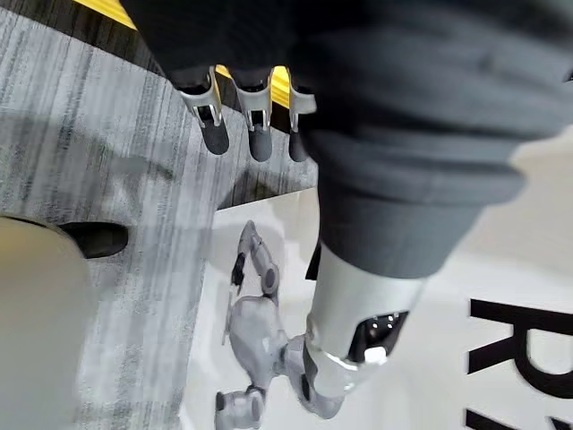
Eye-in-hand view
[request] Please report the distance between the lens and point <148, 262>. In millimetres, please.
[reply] Its depth is about 541 millimetres.
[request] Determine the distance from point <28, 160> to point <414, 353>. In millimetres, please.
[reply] 647 millimetres
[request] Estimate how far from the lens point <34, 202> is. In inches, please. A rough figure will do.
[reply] Looks like 18 inches.
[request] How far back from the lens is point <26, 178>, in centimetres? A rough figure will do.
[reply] Around 46 centimetres.
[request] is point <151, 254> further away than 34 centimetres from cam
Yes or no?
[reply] Yes
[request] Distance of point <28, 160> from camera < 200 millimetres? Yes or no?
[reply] No
